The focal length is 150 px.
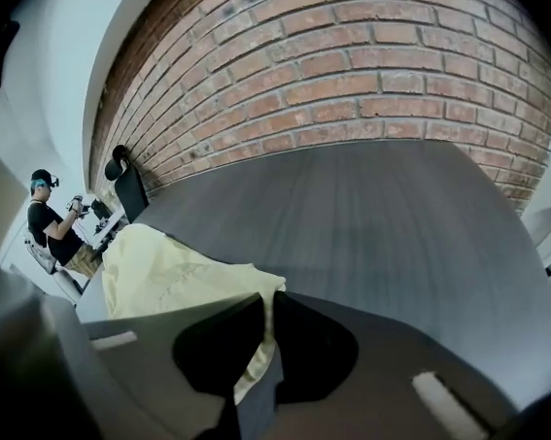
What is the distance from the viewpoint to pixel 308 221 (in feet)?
0.684

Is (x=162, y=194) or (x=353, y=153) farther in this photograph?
(x=162, y=194)

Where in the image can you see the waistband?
(265,315)

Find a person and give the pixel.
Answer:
[55,232]

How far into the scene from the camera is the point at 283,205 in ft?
0.830

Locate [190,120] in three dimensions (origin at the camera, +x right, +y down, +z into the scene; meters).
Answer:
(-0.306, -0.362, 0.425)

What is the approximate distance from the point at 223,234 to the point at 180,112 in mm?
520

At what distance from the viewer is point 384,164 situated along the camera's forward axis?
24.2cm

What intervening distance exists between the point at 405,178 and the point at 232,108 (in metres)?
0.473

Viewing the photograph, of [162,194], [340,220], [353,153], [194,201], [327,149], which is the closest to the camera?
[340,220]

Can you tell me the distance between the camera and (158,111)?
0.409 metres

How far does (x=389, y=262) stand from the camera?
5.14 inches

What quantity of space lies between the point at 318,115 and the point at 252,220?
324 millimetres

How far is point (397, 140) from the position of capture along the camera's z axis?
29.0 cm

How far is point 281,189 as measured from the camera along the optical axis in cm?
29.0

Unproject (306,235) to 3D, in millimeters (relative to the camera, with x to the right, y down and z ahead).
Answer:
(42, 21, 193)

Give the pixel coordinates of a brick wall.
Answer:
(351, 71)

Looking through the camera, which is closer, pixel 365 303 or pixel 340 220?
pixel 365 303

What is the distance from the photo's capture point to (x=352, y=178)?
244 millimetres

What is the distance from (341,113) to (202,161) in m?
0.541
